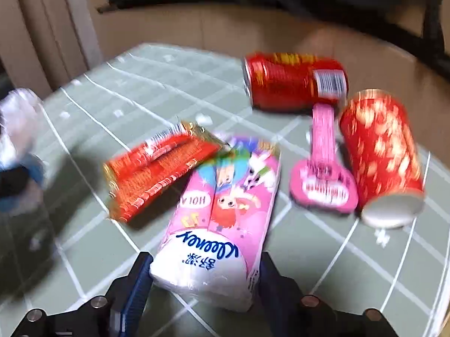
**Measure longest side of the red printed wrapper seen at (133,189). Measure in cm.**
roughly 7.7 cm

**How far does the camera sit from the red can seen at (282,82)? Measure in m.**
roughly 0.179 m

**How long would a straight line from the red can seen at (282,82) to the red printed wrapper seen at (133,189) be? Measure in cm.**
roughly 15.7 cm

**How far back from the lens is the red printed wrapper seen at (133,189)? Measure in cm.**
roughly 13.6 cm

